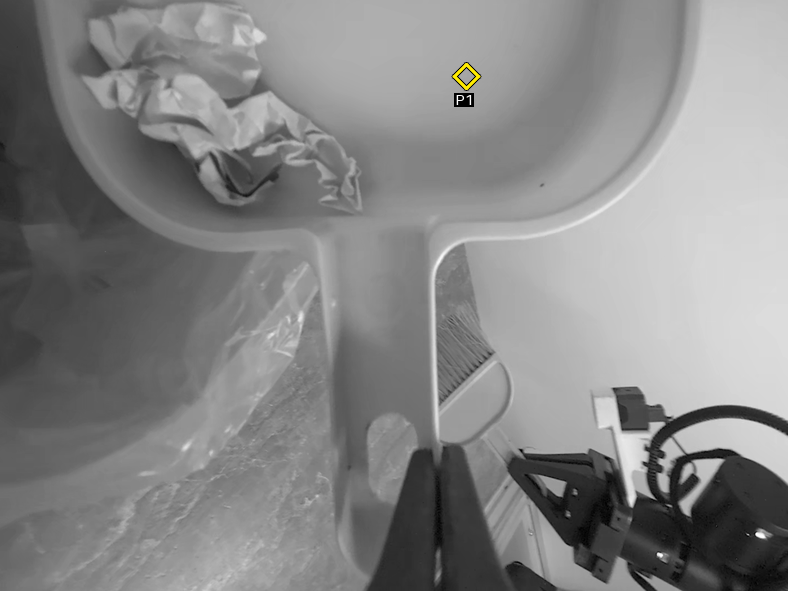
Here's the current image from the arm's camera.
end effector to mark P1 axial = 6.8 cm.
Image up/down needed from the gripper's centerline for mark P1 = Up.
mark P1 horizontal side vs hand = Right.
